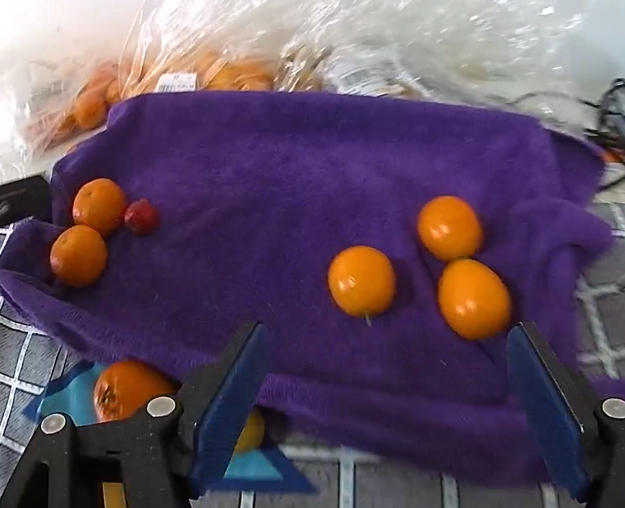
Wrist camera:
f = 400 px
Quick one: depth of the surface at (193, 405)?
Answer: 7.9 centimeters
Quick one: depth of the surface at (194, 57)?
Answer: 33.9 centimeters
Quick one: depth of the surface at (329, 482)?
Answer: 14.9 centimeters
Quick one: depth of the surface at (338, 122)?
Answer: 27.1 centimeters
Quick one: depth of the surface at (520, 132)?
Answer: 22.4 centimeters
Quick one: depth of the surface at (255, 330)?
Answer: 10.5 centimeters
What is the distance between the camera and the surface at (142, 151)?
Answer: 30.1 centimeters
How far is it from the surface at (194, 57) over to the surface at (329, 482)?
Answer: 35.6 centimeters
